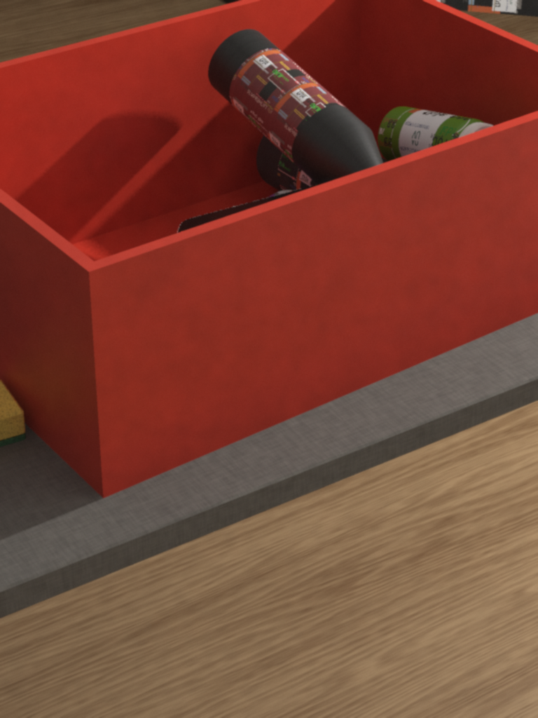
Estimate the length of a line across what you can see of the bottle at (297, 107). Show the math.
Physical span ≈ 7.5 cm
Opposite edges: (268, 139), (319, 84)
Span in pixels = sqrt((319 - 268)^2 + (139 - 84)^2) = 75 px
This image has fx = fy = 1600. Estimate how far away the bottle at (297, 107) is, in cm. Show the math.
Depth = focal length * physical span / span in pixels = 1600 * 7.5 / 75 = 160.0 cm
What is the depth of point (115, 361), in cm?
128.6
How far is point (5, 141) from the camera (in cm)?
159.6
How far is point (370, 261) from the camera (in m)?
1.416
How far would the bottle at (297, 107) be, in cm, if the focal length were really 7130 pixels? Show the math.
Depth = focal length * physical span / span in pixels = 7130 * 7.5 / 75 = 713.0 cm
